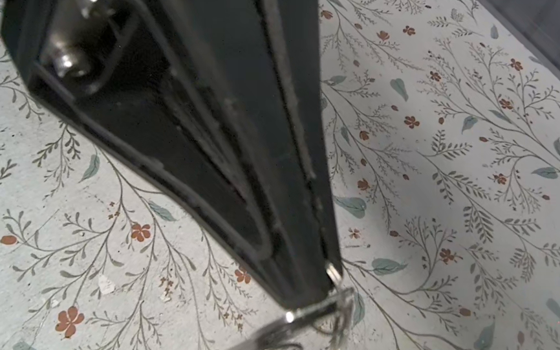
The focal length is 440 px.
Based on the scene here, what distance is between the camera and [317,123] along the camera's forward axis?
87 millimetres

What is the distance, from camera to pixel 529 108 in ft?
1.62

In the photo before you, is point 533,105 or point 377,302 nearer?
point 377,302

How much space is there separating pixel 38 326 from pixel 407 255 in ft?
0.93

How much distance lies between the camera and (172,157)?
0.10 m

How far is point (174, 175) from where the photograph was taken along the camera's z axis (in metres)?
0.10

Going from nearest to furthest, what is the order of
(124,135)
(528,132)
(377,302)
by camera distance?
(124,135)
(377,302)
(528,132)

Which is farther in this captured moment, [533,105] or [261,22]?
[533,105]

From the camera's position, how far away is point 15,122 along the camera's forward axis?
0.40 meters

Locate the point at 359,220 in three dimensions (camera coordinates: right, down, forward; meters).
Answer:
(0.073, 0.038, 0.394)

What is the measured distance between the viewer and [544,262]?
0.39 meters

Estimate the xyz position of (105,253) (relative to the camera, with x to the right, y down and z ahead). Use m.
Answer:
(-0.132, 0.055, 0.356)

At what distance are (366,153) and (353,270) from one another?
4.62 inches

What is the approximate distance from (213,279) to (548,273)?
0.30m

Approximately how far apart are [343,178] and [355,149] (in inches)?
1.46

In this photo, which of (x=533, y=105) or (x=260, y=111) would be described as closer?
(x=260, y=111)

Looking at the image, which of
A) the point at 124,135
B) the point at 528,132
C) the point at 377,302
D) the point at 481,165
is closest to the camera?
the point at 124,135

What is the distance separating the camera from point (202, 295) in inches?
13.73

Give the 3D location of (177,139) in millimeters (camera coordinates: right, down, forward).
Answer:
(-24, -8, 107)

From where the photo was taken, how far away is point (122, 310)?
0.34 metres

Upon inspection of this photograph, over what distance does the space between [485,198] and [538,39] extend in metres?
0.30

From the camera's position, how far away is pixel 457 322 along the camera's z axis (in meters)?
0.36

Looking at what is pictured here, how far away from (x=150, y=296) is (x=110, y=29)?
281 millimetres
